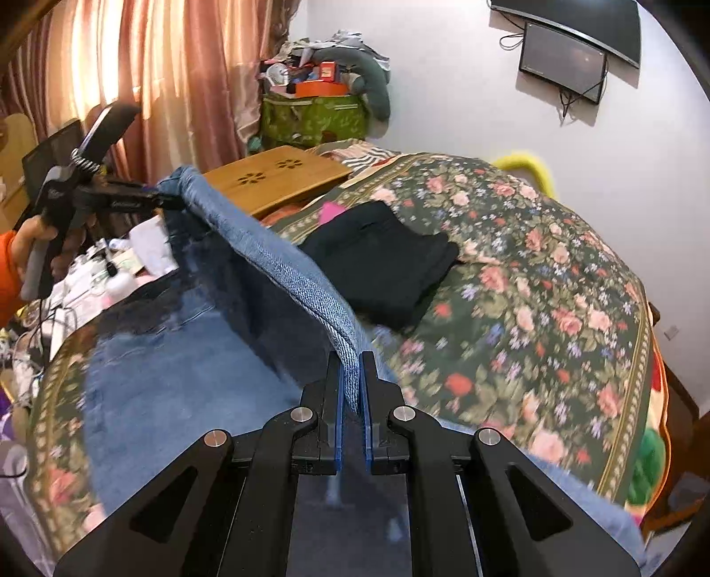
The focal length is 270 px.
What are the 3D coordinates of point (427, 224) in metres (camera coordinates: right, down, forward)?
(0.163, -0.146, 0.543)

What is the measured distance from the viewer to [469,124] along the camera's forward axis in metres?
1.127

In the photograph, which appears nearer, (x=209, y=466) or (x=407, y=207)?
(x=209, y=466)

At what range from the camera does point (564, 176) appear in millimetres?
926

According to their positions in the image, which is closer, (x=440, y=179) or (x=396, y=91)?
(x=440, y=179)

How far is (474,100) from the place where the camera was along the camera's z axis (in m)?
1.022

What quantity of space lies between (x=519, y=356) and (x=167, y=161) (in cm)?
170.2

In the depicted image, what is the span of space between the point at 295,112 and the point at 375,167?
3.170ft

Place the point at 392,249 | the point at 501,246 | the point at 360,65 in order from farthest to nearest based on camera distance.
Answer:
the point at 360,65, the point at 501,246, the point at 392,249

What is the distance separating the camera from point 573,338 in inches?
12.78

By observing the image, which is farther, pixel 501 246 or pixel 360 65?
pixel 360 65

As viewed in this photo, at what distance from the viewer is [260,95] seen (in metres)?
1.361

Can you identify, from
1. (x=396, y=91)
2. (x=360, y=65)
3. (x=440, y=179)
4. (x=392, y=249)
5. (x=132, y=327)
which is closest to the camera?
(x=132, y=327)

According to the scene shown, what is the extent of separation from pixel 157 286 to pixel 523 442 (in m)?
0.507

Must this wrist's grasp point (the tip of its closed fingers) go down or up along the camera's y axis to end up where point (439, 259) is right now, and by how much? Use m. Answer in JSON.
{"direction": "up", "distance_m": 0.081}

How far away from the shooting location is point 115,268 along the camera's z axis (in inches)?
14.85

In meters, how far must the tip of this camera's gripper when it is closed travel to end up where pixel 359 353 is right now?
0.015

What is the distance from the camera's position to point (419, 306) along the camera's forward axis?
0.913 feet

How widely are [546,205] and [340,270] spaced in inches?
22.35

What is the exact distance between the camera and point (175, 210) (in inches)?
10.11

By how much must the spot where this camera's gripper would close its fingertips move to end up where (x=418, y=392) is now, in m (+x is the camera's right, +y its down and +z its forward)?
(0.067, 0.059, 0.123)

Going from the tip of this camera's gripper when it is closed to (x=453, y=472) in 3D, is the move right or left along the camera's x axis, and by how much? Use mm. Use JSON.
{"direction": "right", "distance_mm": 24}

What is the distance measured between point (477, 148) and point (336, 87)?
82.5cm

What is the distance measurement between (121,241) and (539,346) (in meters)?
1.059

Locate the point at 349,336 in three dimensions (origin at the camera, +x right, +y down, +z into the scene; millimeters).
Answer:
(0, 19, 121)

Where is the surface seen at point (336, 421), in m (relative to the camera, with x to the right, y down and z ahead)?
(-0.004, 0.038, 0.076)

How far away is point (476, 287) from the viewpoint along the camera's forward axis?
0.330 meters
